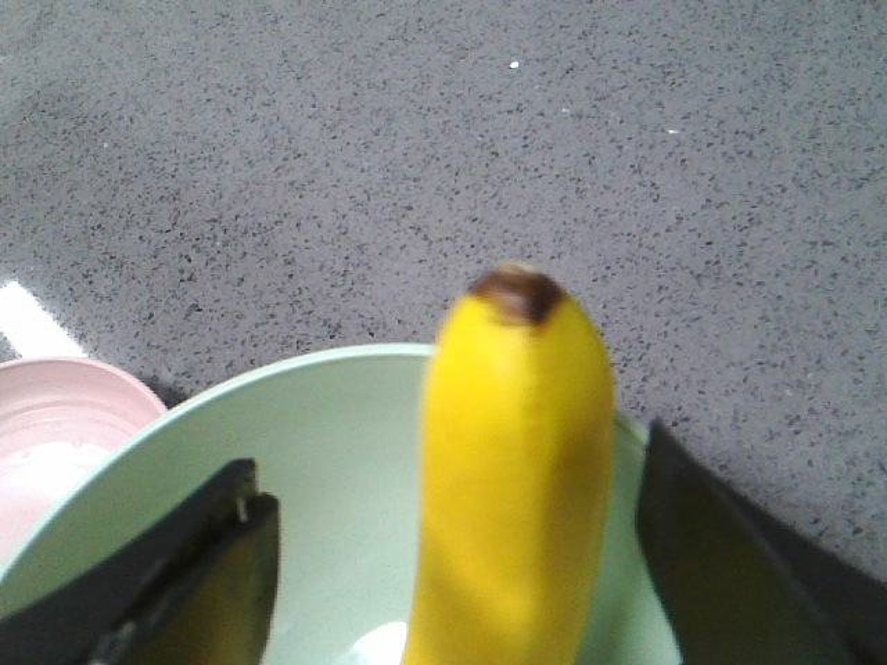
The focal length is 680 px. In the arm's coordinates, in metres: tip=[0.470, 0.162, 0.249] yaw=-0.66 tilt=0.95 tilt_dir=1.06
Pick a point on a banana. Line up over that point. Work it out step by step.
Banana: pixel (520, 473)
Going straight down, the gripper lands at: (457, 505)
Gap right in the image ≈ 0.012 m
Gap up in the image ≈ 0.003 m
Image right, in the arm's axes = (cos(yaw), sin(yaw)) = (cos(-0.66), sin(-0.66)) = (0.790, -0.613)
Image up, in the arm's axes = (-sin(yaw), cos(yaw)) = (0.613, 0.790)
Move = gap right · image right + gap up · image up = 0.012 · (0.790, -0.613) + 0.003 · (0.613, 0.790) = (0.011, -0.005) m
Target = tip + move = (0.470, 0.162) + (0.011, -0.005) = (0.481, 0.157) m
Distance to move = √(0.011² + (-0.005)²) = 0.012 m
Already lined up (within 0.02 m)? 0.012 < 0.02, so yes
